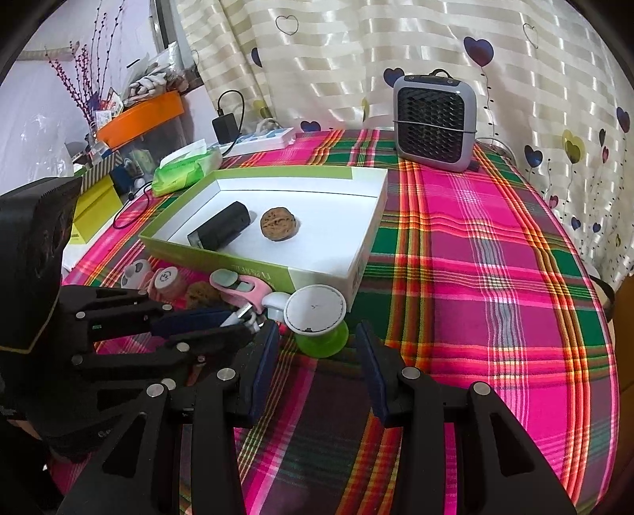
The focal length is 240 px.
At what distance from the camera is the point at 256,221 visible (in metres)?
0.254

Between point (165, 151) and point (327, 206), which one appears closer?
point (327, 206)

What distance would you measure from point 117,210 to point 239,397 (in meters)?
0.607

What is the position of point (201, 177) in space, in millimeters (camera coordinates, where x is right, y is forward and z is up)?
(-194, 363, 149)

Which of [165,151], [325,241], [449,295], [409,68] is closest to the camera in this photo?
[449,295]

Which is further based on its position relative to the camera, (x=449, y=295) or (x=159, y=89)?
(x=159, y=89)

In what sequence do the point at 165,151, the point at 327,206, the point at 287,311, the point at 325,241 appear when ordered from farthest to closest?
the point at 165,151 → the point at 327,206 → the point at 325,241 → the point at 287,311

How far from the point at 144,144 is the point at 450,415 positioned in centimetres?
71.0

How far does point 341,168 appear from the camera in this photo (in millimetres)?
240

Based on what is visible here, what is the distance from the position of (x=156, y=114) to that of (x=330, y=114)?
0.426m

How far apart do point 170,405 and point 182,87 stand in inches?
28.92

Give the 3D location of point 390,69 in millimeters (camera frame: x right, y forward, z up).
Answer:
(139, 330, 366)

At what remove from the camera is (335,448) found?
0.329 feet

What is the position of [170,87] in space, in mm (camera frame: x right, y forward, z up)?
(-379, 422, 464)

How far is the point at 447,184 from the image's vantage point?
26.1 centimetres

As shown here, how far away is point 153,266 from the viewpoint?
0.235m

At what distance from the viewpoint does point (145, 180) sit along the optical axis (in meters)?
0.504

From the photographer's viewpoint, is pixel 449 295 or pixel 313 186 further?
pixel 313 186

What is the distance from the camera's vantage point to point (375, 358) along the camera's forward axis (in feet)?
0.287

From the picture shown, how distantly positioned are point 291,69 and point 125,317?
0.511m

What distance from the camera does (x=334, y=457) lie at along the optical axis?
0.318ft

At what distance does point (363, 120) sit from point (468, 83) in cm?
24.6

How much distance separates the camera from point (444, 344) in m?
0.129
